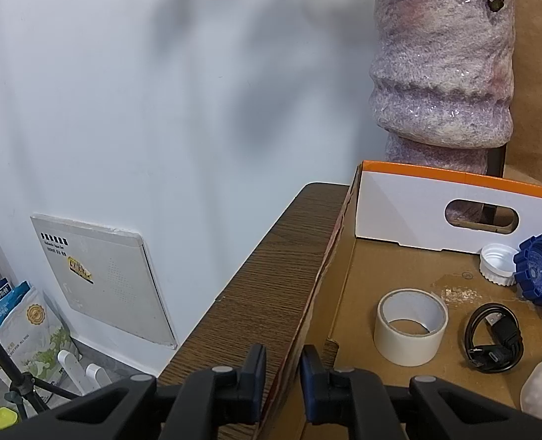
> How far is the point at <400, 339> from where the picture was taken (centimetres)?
20.0
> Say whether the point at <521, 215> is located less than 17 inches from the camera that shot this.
yes
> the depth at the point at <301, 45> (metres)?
0.417
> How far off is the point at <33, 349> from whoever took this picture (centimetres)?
99.1
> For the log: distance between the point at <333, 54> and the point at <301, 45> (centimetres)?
4.1
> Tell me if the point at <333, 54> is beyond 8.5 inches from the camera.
yes
